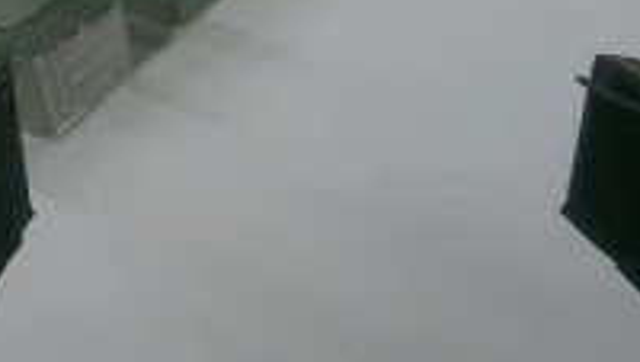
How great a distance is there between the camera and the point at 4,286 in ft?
0.549

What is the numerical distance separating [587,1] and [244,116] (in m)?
0.132

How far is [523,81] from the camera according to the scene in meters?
0.222

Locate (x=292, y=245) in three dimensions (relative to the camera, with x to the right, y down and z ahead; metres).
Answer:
(-0.007, 0.016, 0.179)

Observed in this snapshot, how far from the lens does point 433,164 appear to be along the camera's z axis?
0.651 feet

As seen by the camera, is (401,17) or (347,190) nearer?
(347,190)

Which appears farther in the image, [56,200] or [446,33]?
[446,33]

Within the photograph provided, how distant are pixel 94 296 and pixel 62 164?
0.047 m

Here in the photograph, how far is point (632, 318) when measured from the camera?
0.551 ft

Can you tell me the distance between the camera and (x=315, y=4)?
24.9cm

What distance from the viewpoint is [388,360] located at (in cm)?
15.9

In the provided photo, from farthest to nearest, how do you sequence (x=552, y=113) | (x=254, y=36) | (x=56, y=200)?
(x=254, y=36)
(x=552, y=113)
(x=56, y=200)

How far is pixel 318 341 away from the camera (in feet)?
0.530

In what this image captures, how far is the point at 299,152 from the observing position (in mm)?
201

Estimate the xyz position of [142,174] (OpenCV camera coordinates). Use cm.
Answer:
(-5.0, -0.2, 19.4)

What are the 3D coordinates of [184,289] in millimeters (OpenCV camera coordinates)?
(-33, 26, 169)

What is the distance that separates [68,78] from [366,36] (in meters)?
0.101

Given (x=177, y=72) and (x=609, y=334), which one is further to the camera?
(x=177, y=72)

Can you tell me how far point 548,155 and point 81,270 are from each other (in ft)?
0.425

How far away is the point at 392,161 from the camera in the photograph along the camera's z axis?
0.199 meters

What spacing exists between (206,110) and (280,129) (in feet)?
0.080

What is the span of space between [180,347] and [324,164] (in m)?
0.066

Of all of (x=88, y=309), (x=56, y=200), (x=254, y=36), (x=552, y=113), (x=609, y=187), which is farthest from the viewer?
(x=254, y=36)
